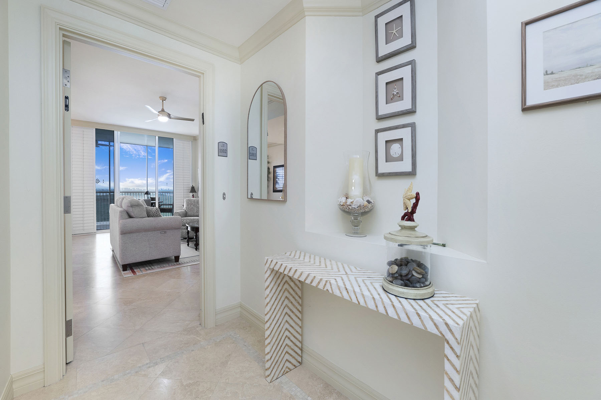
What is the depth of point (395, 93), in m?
1.378
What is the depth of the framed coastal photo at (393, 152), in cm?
139.3
